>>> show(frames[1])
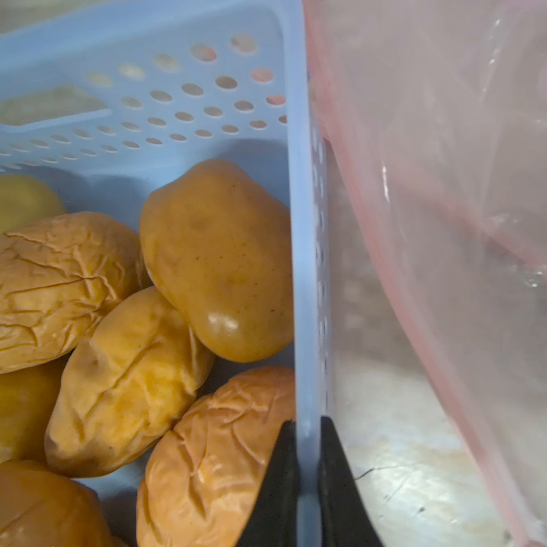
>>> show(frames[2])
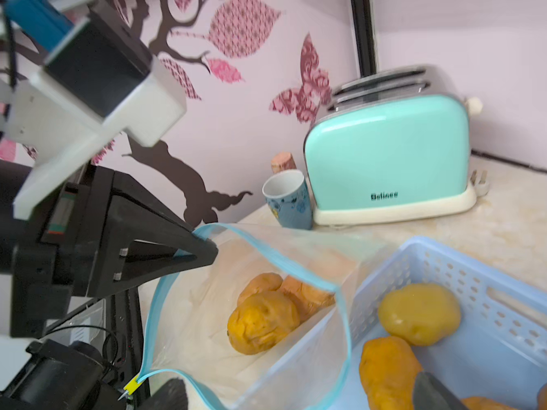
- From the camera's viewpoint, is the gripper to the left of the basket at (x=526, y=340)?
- Yes
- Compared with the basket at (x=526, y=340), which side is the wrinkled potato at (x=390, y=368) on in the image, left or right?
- Left
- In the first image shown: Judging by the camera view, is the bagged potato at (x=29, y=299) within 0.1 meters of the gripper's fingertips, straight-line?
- No
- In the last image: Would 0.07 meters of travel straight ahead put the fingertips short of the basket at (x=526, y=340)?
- Yes
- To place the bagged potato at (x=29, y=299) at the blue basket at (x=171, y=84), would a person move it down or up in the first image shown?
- Up
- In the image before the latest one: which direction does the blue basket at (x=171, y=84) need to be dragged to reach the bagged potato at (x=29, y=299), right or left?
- Left
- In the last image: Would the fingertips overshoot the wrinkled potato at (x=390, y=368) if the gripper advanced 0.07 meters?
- No
